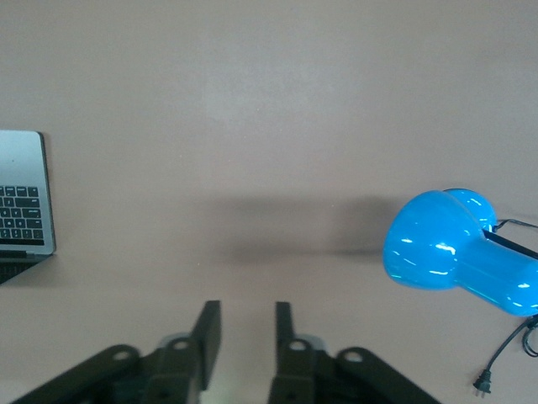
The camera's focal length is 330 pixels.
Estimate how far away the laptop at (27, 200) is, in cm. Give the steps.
Actual size ≈ 22.3 cm
Edges: (27, 131), (27, 268)
Size in the image = 268 - 131 = 137 px
Depth = focal length * actual size / size in the image = 330 * 22.3 / 137 = 53.7 cm
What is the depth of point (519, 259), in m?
0.28
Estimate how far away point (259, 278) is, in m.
0.58
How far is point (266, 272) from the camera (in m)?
0.58
